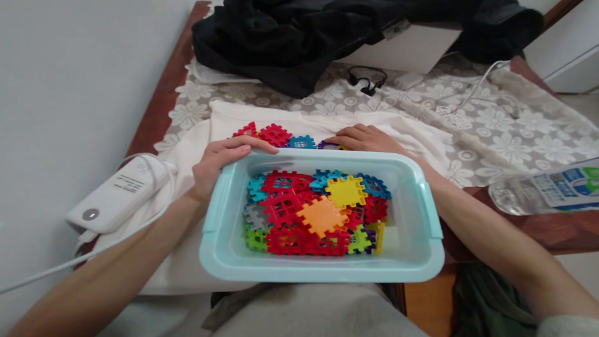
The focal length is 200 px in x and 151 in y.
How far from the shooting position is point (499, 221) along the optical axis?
0.271 meters

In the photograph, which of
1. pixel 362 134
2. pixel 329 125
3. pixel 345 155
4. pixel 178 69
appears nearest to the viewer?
pixel 345 155

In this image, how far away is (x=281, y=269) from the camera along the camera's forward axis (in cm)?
20.1

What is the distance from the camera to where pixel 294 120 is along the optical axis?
406 mm

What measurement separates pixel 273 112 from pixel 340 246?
1.086 feet

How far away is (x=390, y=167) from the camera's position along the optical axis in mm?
284

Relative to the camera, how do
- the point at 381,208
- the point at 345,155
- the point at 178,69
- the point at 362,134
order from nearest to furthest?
1. the point at 345,155
2. the point at 381,208
3. the point at 362,134
4. the point at 178,69

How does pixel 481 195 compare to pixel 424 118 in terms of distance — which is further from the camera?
pixel 424 118

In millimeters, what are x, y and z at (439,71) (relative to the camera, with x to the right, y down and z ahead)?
(377, -345, 513)

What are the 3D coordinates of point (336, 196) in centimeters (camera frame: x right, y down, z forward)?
(4.9, 4.9, 26.8)

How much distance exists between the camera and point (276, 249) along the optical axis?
26.8 cm

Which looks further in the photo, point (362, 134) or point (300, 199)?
point (362, 134)

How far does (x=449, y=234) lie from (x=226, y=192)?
350 mm

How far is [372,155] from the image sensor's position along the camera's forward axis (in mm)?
250

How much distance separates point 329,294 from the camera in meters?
0.408

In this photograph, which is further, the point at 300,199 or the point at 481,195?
the point at 481,195

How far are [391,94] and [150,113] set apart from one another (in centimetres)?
53.6

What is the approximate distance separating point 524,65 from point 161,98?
1014mm

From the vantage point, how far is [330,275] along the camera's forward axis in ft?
0.645

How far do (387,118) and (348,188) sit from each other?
25.6 cm

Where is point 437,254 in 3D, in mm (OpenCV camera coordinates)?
(141, 116, 201)

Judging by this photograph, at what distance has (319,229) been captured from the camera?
240 millimetres

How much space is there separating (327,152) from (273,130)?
0.174m
